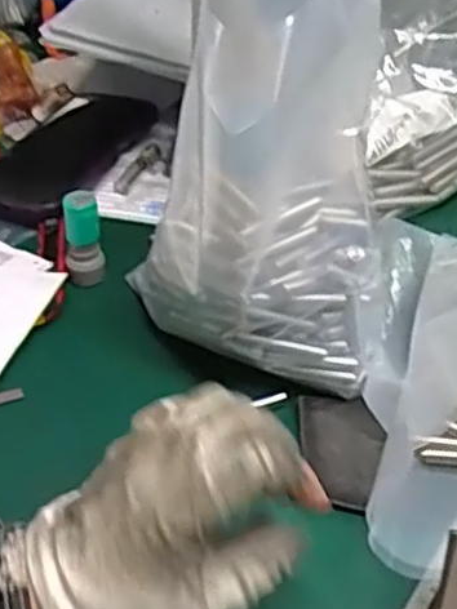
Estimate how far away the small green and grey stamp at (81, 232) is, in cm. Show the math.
Edges: (75, 190), (89, 286)
Real size ≈ 6.1 cm
Apparent size = sqrt((89 - 75)^2 + (286 - 190)^2) = 97 px
Focal length ≈ 850 px
Distance from the camera = focal length * real size / apparent size = 850 * 6.1 / 97 = 53.5 cm
